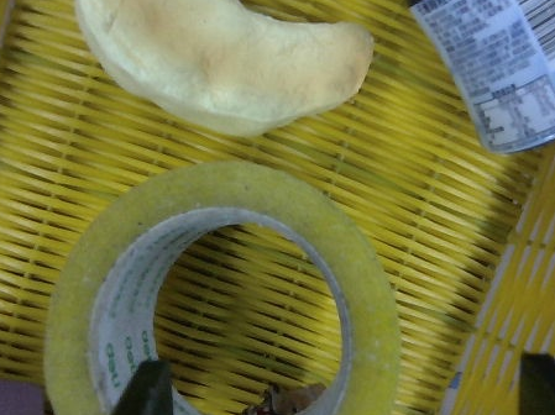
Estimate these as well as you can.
In a vertically flipped version of this photo, is the basket located at (x=550, y=248) on the left or right? Answer: right
If the gripper shifted slightly left, as seen from its camera, would its distance to the tape located at (x=100, y=324) become larger or smaller? Answer: smaller
